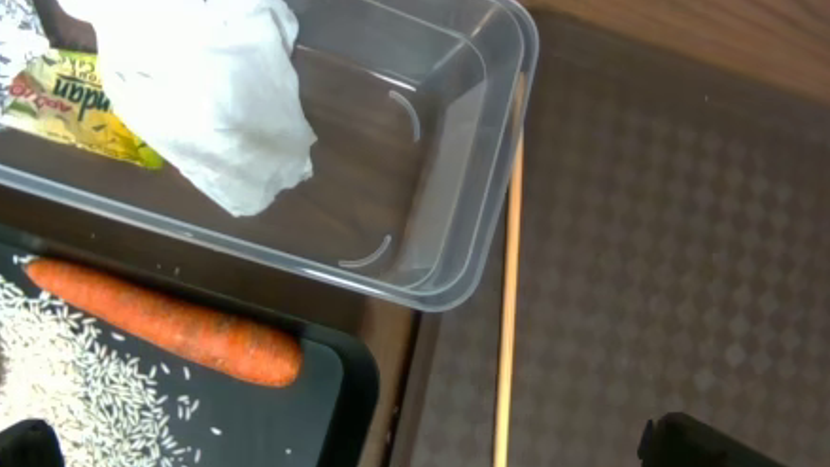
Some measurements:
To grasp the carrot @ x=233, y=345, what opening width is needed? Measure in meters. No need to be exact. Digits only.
0.02
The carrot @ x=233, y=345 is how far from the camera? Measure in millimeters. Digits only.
284
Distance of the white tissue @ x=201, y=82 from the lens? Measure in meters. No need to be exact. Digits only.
0.29
